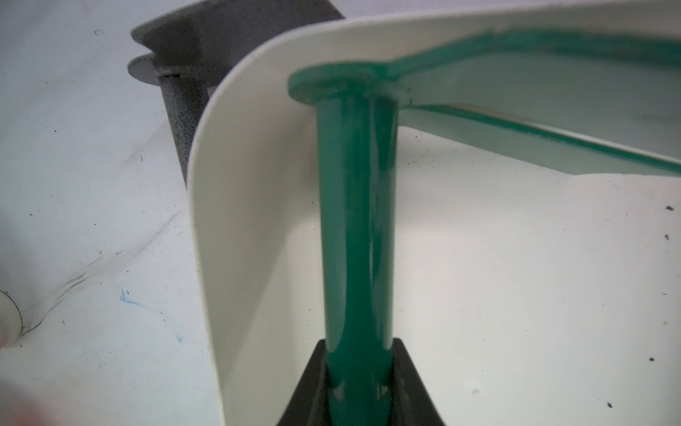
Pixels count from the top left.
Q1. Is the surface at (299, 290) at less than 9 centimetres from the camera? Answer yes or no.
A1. no

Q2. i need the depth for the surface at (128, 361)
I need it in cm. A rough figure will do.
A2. 20 centimetres, roughly.

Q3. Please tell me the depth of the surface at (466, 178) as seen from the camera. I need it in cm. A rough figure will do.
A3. The surface at (466, 178) sits about 14 centimetres away.

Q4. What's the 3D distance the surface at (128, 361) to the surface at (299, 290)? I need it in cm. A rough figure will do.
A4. Straight line: 17 centimetres.

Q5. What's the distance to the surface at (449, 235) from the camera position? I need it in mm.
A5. Depth: 144 millimetres.

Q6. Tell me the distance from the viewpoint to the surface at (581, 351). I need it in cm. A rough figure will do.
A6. Looks like 15 centimetres.

